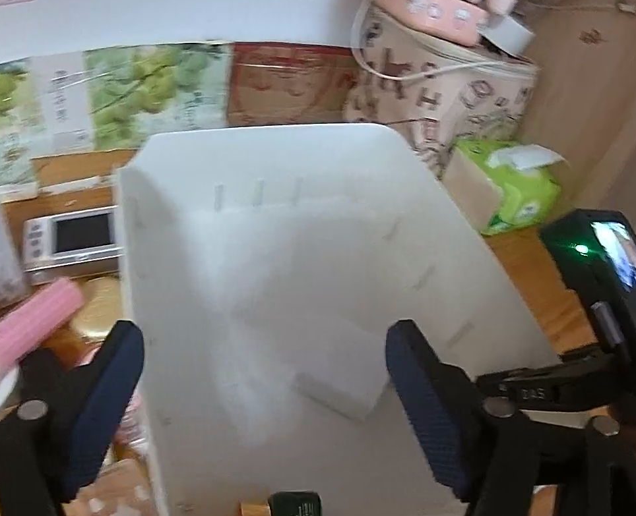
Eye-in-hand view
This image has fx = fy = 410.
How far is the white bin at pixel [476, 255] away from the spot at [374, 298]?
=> 99 mm
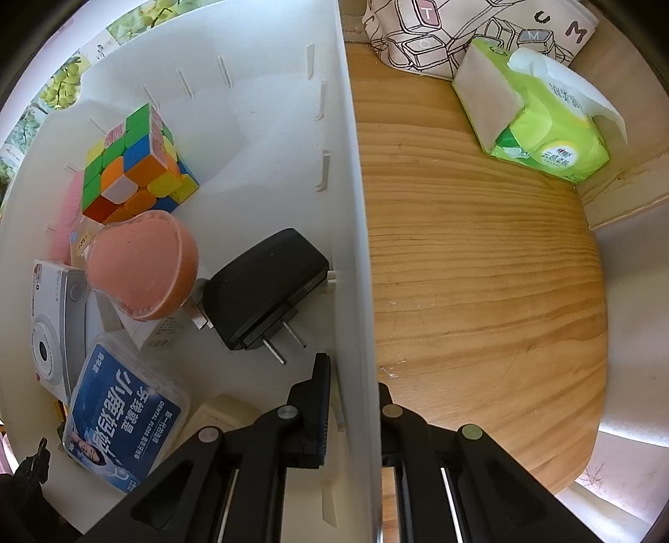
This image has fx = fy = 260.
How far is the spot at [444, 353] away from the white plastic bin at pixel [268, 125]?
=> 205 mm
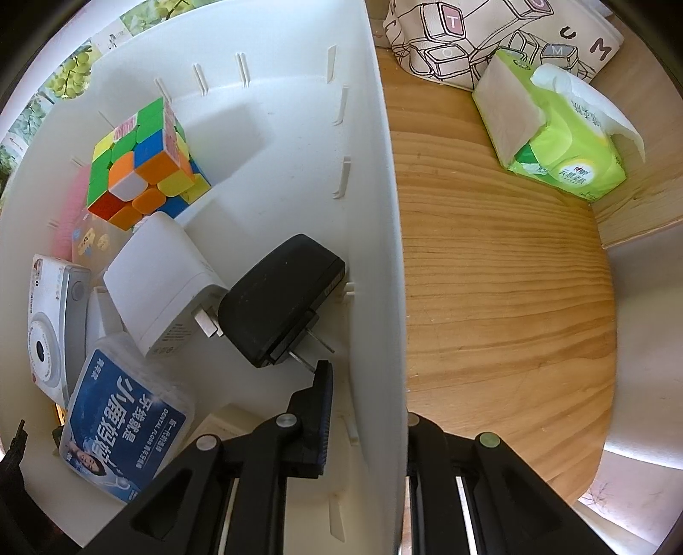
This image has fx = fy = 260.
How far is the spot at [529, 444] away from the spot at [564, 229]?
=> 214 mm
